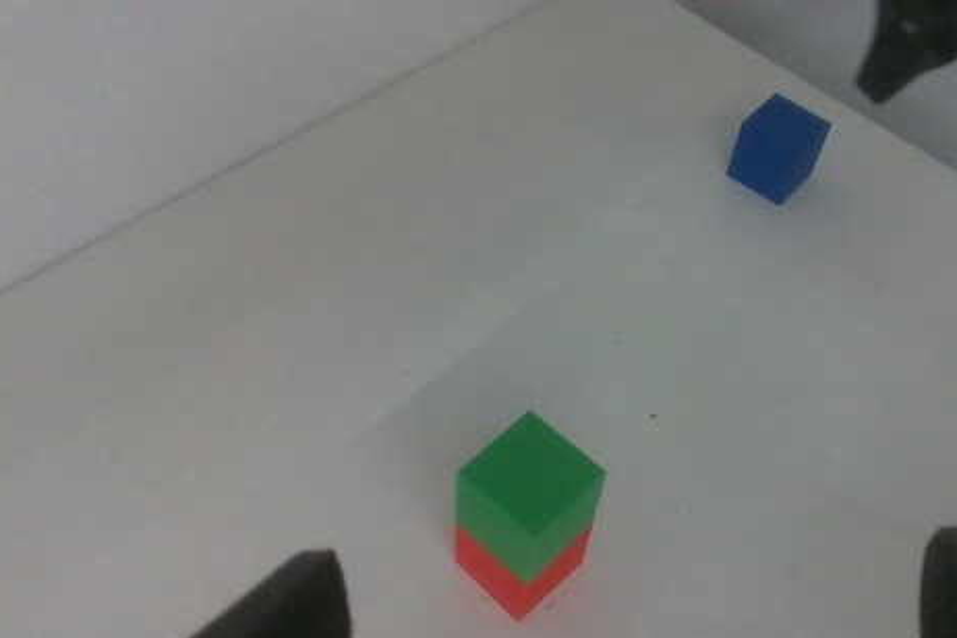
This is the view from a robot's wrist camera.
breadth of the blue cube at (781,135) - 7 cm
3D dist the green cube at (533,483) to the blue cube at (781,135) - 41 cm
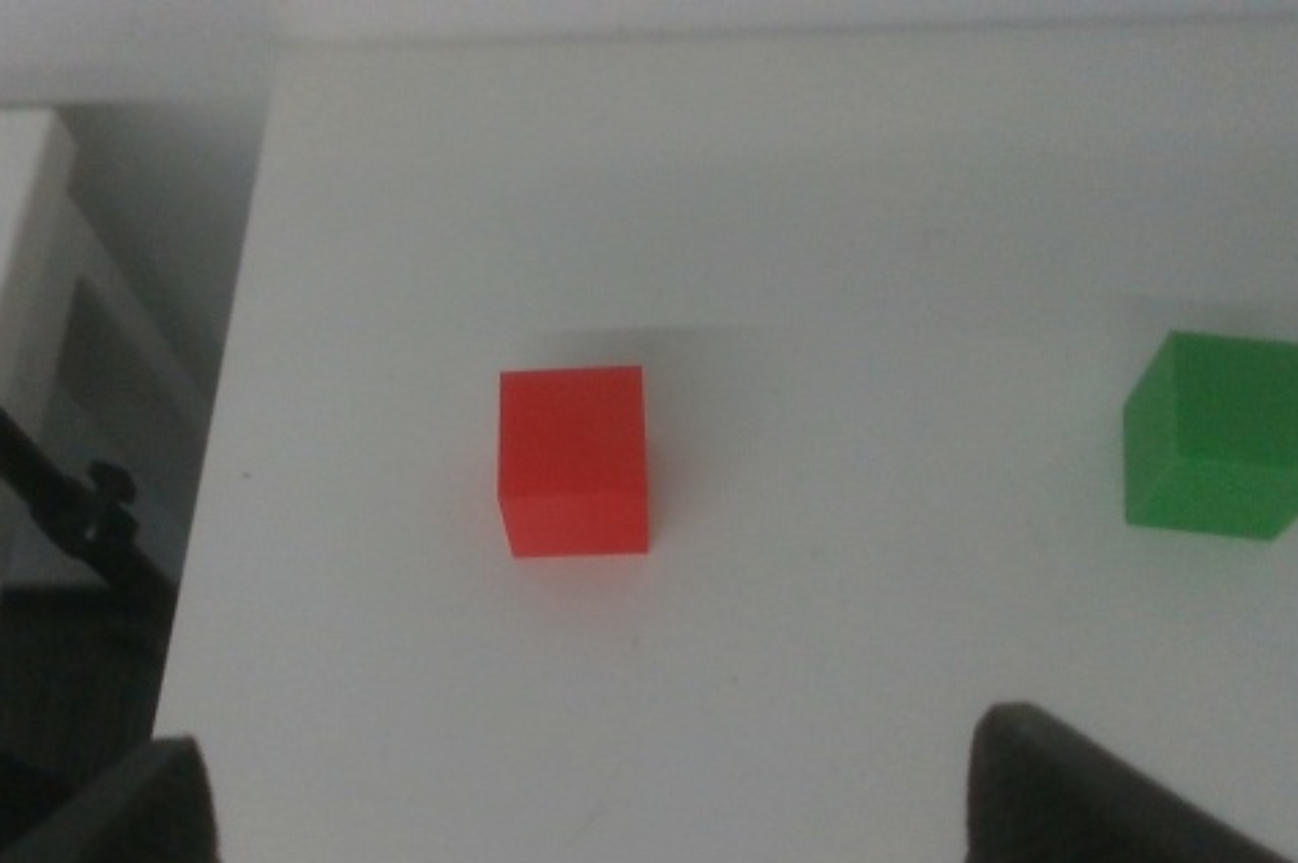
breadth of the red cube at (572,468) - 5 cm
3D dist the green cube at (1228,419) to the red cube at (572,468) - 21 cm
